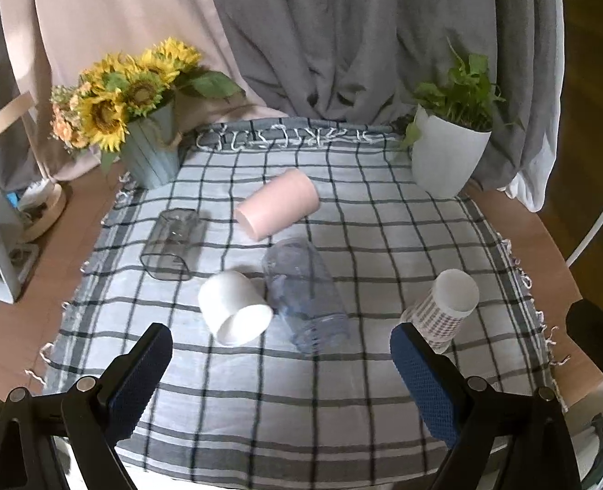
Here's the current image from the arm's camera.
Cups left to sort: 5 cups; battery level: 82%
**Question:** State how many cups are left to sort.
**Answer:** 5 cups

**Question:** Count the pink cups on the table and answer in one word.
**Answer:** One

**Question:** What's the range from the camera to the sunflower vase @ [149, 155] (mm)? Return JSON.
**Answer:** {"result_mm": 434}

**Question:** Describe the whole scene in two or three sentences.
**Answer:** A fringed white and dark checked cloth covers a table, with several cups and clear containers on it. Sunflowers in a vase stand at the back left and a leafy plant in a white pot stands at the back right, in front of curtains. Two dark gripper fingers reach in from the bottom of the view.

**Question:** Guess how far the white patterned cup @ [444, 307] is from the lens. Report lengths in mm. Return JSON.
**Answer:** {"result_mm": 240}

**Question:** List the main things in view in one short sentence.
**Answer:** There are sunflowers in a vase, a potted green plant, a pink cup, a white cup, a patterned white cup, two clear containers, a checked cloth, curtains and a gripper.

